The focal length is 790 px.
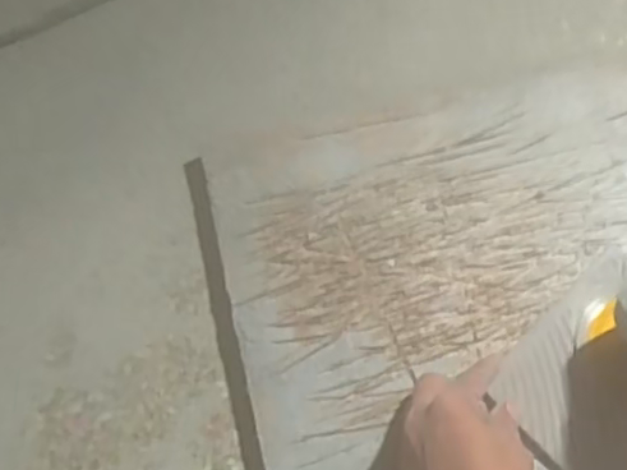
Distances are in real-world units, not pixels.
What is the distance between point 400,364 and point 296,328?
0.08 m

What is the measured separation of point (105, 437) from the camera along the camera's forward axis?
0.57 m

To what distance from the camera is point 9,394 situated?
1.896 ft

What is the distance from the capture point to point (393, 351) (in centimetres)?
55.5

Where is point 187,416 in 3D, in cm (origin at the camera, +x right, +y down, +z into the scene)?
(-8.6, 12.6, 57.2)

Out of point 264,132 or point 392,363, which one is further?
point 264,132

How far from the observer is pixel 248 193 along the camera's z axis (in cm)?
60.4

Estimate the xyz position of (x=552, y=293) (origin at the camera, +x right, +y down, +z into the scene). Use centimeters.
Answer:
(17.5, 4.2, 56.6)

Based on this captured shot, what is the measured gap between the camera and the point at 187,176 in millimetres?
635

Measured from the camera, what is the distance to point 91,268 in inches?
24.18

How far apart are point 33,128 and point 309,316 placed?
0.28 m

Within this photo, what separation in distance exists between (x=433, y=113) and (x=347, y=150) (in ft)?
0.25

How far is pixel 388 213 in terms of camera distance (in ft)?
1.95

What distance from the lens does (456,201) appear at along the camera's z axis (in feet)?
1.96

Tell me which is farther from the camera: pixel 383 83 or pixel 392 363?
pixel 383 83

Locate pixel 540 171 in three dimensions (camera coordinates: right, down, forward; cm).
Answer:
(17.7, -4.9, 60.1)

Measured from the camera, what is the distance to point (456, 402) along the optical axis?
1.532ft

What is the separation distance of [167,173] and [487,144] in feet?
0.83

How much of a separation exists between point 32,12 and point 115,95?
0.390 feet

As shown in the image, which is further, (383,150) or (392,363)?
(383,150)

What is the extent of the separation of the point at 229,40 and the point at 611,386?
0.41 meters
